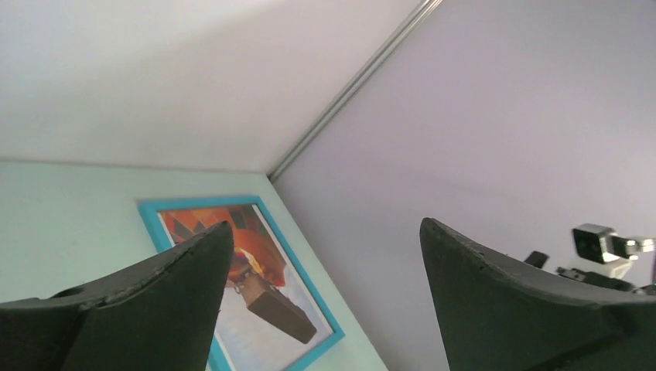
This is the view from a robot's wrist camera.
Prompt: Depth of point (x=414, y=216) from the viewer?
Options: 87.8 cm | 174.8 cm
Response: 87.8 cm

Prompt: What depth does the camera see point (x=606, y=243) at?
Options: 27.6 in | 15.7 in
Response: 15.7 in

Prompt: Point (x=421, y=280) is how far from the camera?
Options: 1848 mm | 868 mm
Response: 868 mm

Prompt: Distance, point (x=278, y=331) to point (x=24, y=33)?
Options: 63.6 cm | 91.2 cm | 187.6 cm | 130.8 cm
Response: 63.6 cm

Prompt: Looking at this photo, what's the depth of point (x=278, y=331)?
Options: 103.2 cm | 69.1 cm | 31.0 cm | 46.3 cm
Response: 69.1 cm

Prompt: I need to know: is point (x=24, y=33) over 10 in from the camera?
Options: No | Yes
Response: Yes

